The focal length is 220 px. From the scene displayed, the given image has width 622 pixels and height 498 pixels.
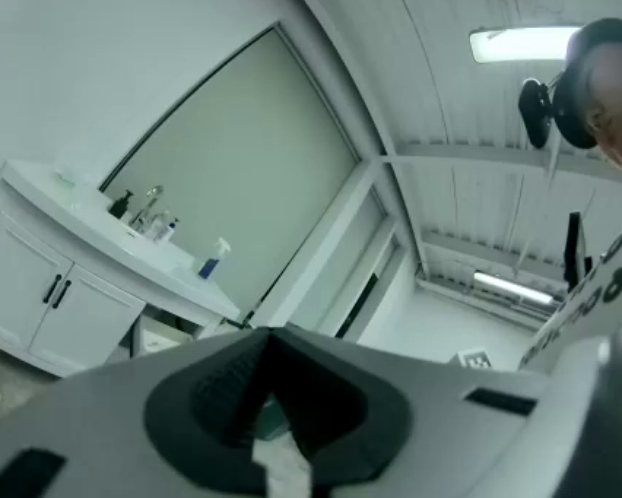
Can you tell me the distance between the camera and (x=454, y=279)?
168.67 inches

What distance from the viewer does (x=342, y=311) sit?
106.23 inches

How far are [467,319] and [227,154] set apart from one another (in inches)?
192.03

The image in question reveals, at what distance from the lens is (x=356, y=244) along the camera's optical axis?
2809 mm

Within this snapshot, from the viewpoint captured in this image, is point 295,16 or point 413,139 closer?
point 295,16

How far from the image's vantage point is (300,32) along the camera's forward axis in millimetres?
1262

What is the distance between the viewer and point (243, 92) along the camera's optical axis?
126.3 cm

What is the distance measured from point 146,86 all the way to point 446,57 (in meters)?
2.065

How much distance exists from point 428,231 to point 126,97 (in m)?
3.950

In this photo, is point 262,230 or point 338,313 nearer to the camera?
point 262,230

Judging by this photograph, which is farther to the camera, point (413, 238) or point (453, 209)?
point (413, 238)

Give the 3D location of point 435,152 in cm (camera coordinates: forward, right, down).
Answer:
(196.4, 126.7, -91.2)

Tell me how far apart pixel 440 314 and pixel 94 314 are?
4.979 meters

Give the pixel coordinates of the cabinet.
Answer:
(57, 292)

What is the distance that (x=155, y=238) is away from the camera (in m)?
0.951

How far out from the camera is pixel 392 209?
298.1 cm

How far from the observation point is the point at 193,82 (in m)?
0.883

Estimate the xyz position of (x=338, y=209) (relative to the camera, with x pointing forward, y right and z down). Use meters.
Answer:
(2.165, 0.272, -0.386)
